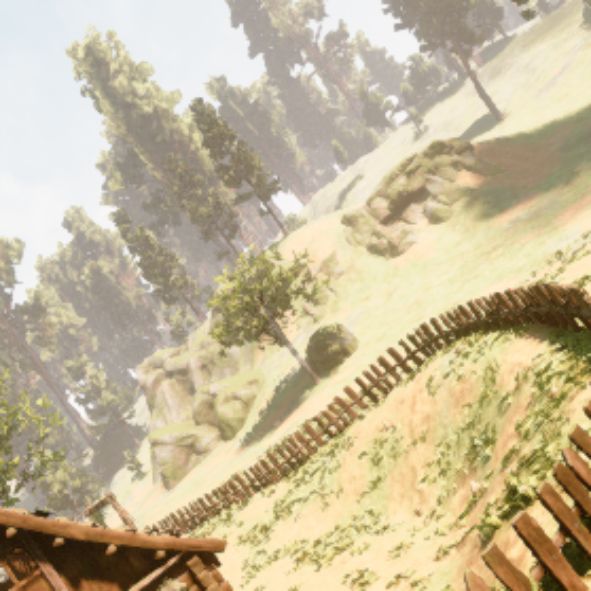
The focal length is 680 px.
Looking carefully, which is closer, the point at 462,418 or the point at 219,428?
the point at 462,418

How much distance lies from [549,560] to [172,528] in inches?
1127

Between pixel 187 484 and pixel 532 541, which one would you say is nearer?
pixel 532 541

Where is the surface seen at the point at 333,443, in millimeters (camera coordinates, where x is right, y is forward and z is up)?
(1426, 27347, -6118)

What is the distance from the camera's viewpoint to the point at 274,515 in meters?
27.5

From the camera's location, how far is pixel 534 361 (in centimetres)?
1764

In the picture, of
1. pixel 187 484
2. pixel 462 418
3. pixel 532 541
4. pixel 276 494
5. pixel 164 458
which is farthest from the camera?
pixel 164 458

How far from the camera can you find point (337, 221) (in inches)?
2542

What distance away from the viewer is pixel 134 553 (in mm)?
15046

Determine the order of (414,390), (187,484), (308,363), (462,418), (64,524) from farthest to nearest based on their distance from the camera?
(187,484) > (308,363) > (414,390) > (462,418) > (64,524)

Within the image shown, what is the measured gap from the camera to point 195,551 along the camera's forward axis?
50.4 ft

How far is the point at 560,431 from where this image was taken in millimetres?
13597

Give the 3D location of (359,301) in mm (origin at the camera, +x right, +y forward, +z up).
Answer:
(4778, 57179, -941)

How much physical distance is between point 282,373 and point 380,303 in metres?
9.35

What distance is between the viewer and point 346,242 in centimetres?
6236

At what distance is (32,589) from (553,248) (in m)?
32.7

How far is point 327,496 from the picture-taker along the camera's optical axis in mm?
25205

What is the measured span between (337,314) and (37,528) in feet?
148

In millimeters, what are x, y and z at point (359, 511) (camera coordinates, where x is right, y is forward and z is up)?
(2119, 23258, -7578)

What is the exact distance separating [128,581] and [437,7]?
3281 inches

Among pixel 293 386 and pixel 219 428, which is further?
pixel 219 428

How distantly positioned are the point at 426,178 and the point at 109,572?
51037mm

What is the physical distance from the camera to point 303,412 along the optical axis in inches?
1690
